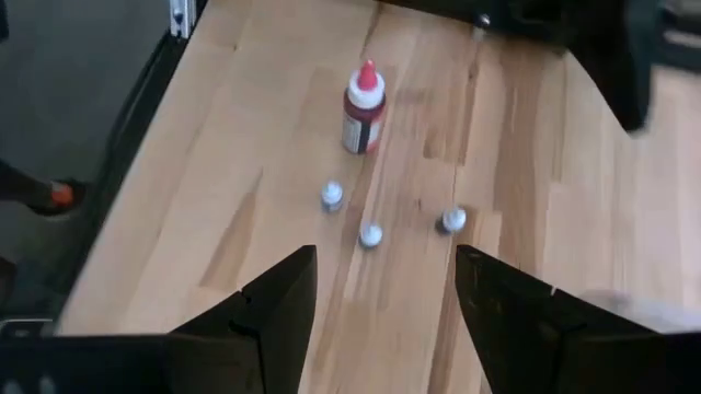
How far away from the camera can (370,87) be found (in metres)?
0.259

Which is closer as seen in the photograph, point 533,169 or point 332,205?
point 332,205

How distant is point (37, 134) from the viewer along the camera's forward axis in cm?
33.7

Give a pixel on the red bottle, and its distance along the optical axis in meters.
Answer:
(363, 106), 0.271 meters

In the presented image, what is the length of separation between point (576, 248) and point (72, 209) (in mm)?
470

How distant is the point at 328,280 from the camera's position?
0.315 metres

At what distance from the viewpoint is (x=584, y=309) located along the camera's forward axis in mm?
66

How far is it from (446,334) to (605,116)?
0.950ft

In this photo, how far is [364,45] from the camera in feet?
1.269

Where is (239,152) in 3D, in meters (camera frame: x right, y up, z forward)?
(-0.113, 0.043, 0.344)

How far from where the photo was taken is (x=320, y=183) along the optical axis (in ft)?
1.114

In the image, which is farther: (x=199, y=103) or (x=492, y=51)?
(x=492, y=51)

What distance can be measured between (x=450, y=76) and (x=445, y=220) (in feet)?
0.563

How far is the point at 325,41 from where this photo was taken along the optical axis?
0.386 metres

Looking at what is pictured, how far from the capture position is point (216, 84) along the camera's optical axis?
363 mm

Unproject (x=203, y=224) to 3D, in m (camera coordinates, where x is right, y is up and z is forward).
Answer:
(-0.139, -0.025, 0.322)

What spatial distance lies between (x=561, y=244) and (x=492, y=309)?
30.4cm
